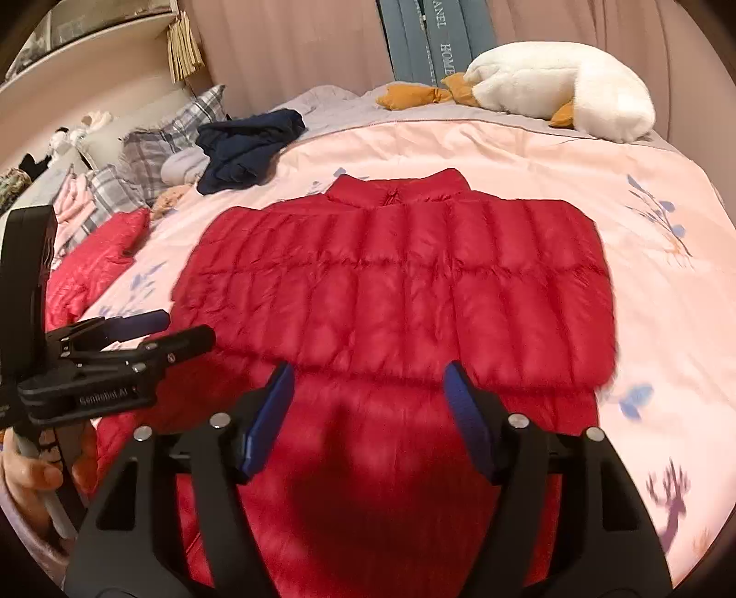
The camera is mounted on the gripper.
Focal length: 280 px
Operator: Depth check: which is nearer the camera, the point at <330, 399> or the point at <233, 244>?
Robot: point at <330, 399>
Operator: Depth check: which is nearer the camera, the point at <370, 218> or the point at <135, 297>?
Robot: point at <370, 218>
Operator: Depth check: which is nearer the camera, the point at <288, 248> or the point at <522, 235>?
Robot: point at <522, 235>
Operator: How far away does the point at <303, 191> sit from the point where this was shot? Give it in cm. Leave out the unit.
Robot: 49.1
Operator: If I drew a straight line from the point at <135, 297> to the point at <288, 248>, how long would it be? Give it in cm. Leave out the unit.
Robot: 38.0
Operator: Measure the point at <330, 399> to the point at <370, 218>, straight line. Give it in cm. Leave out the unit.
Robot: 14.6
Operator: Estimate, in the real 3D scene, the distance from the point at <233, 244> to the point at <522, 235>. Give it in cm. Leave out the unit.
Robot: 27.7
